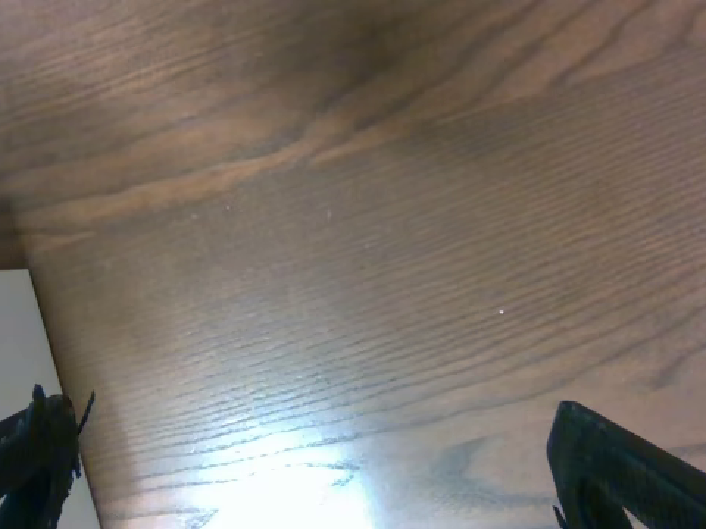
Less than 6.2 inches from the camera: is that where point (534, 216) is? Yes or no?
No.
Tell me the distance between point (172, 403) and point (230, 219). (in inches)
The straight-line distance between point (172, 403) and point (230, 219) is 4.6 inches.
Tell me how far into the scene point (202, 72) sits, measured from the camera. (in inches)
Relative to the camera, point (202, 72) sits at a depth of 11.1 inches.
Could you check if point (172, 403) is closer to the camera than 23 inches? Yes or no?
Yes.
